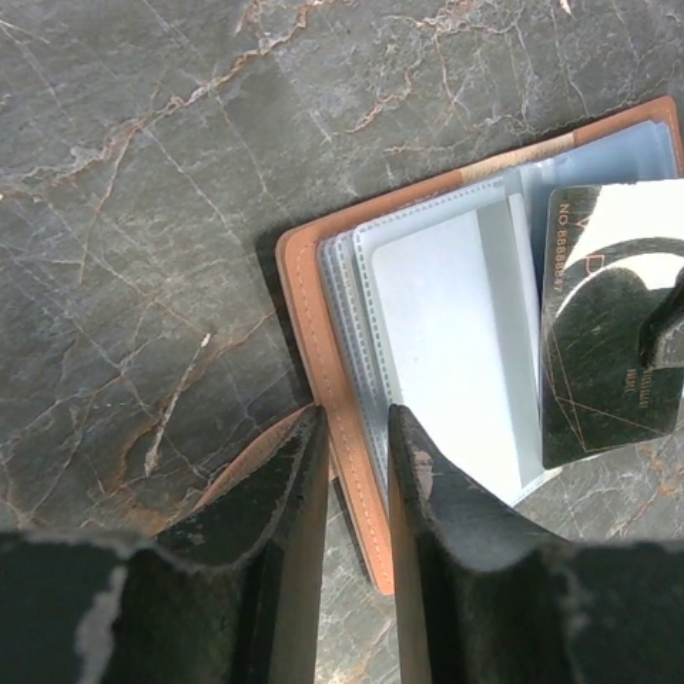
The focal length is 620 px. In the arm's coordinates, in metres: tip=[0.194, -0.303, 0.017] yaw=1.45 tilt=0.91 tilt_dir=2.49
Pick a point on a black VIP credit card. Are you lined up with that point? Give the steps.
Black VIP credit card: at (629, 228)
Where the gripper would land if lowered vertically: (351, 418)
Offset right in the image ~ 0.081 m
Offset up in the image ~ 0.047 m
Image right, in the arm's axes = (cos(yaw), sin(yaw)) = (cos(1.45), sin(1.45)) = (0.121, 0.993)
Image up, in the arm's axes = (-sin(yaw), cos(yaw)) = (-0.993, 0.121)
Move = offset right * image right + offset up * image up = 0.081 * (0.121, 0.993) + 0.047 * (-0.993, 0.121) = (-0.037, 0.086) m
Goal = tip + move = (0.194, -0.303) + (-0.037, 0.086) = (0.157, -0.217) m
Distance to move = sqrt((-0.037)**2 + 0.086**2) = 0.094 m
Lined up (within 0.02 m)? 0.094 >= 0.02, so no
